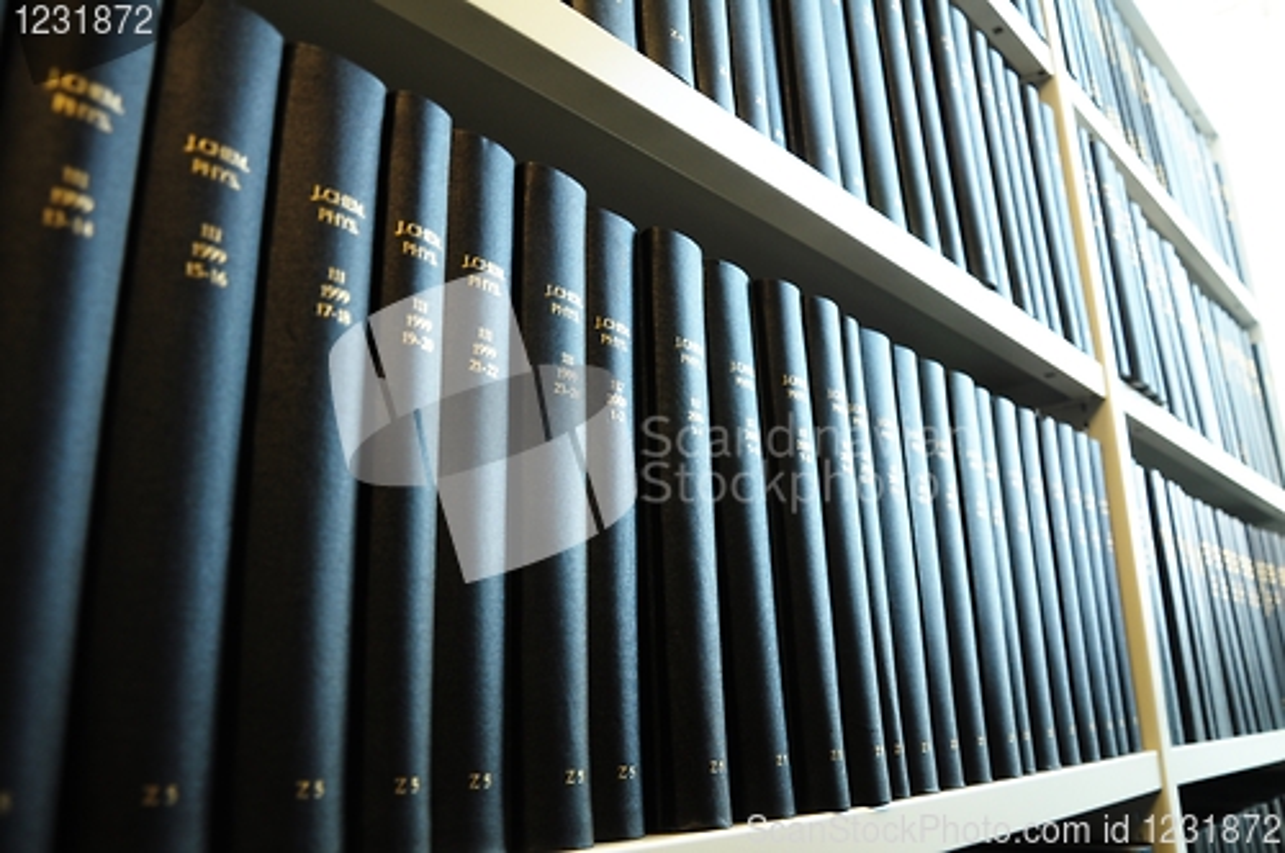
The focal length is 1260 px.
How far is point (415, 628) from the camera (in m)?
0.537
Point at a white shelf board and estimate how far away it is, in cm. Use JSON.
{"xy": [1170, 217], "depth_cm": 131.3}
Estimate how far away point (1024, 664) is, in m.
0.820
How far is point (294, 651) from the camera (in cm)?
50.8
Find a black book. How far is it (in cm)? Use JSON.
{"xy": [618, 533], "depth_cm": 61.8}
